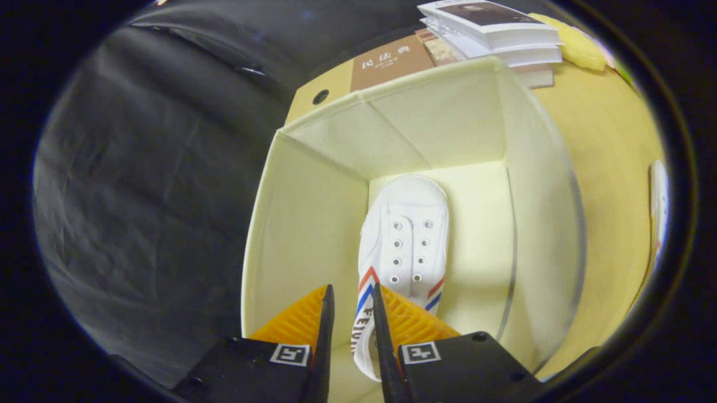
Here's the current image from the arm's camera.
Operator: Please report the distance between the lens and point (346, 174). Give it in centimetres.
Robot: 27.8
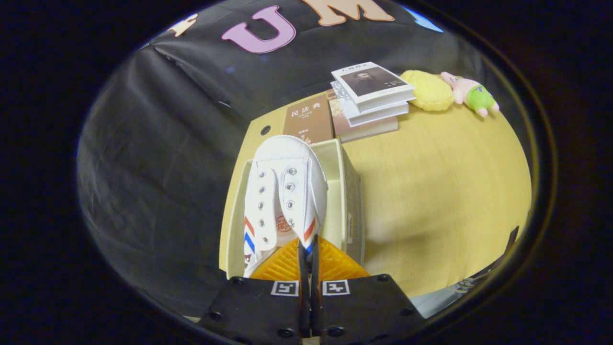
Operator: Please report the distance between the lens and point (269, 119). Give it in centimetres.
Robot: 70.9
